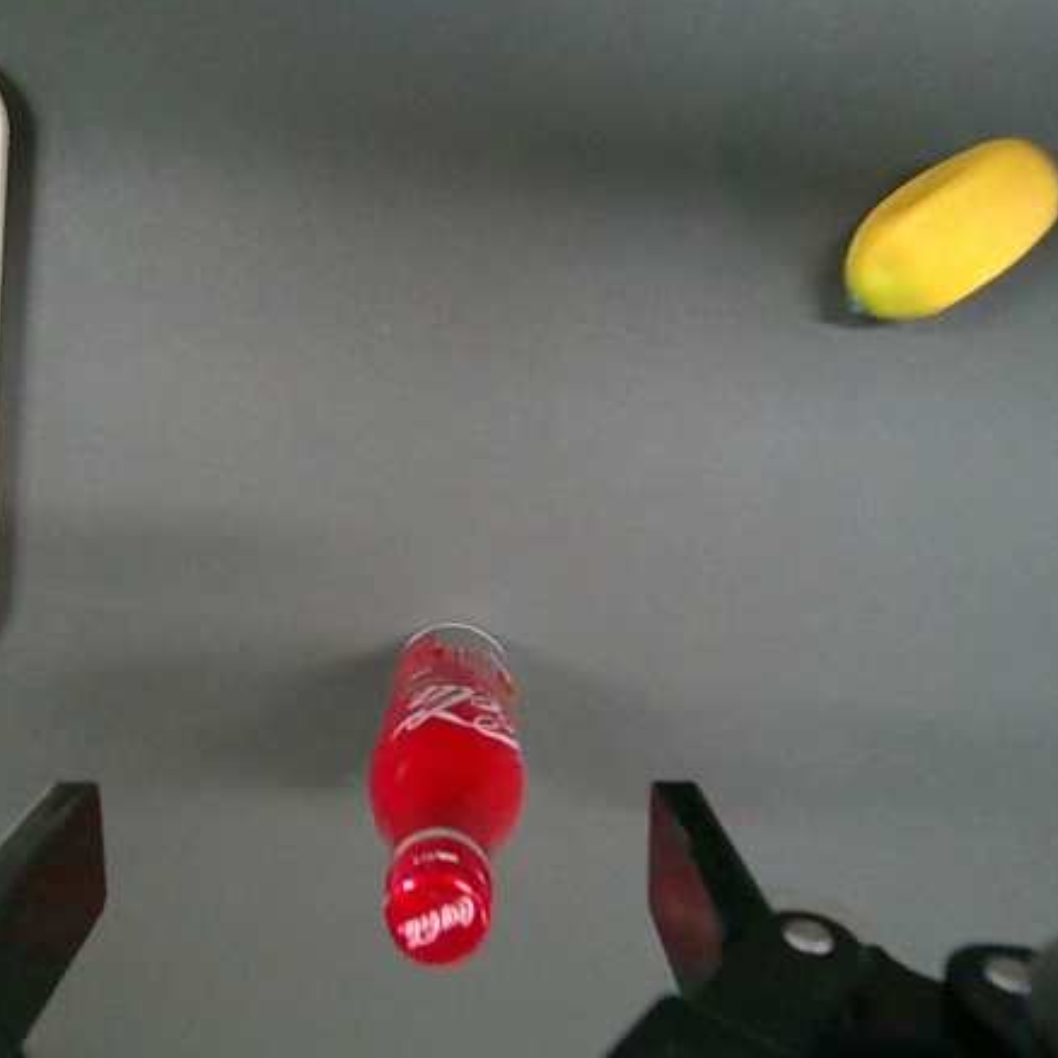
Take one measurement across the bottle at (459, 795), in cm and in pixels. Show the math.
True size ≈ 4.6 cm
Endpoints: (370, 795), (520, 795)
Apparent size = 520 − 370 = 150 px
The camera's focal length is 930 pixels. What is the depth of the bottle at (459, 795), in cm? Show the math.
Depth = focal length × true size ÷ apparent size = 930 × 4.6 ÷ 150 = 28.5 cm
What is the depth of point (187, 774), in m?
0.426
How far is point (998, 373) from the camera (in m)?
0.397
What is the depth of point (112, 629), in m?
0.419
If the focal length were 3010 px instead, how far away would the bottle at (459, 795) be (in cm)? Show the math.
Depth = focal length × true size ÷ apparent size = 3010 × 4.6 ÷ 150 = 92.3 cm
